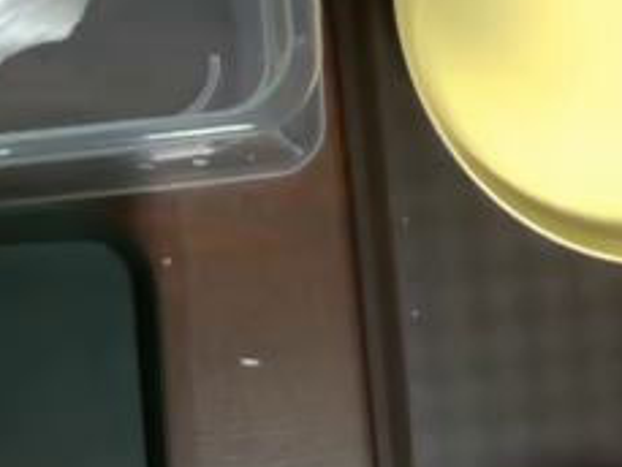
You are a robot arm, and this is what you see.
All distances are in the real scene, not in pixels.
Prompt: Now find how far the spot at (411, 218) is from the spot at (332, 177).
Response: 3.1 cm

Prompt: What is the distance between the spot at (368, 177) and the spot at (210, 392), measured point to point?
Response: 9.1 cm

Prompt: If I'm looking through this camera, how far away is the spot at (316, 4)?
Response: 29.4 cm

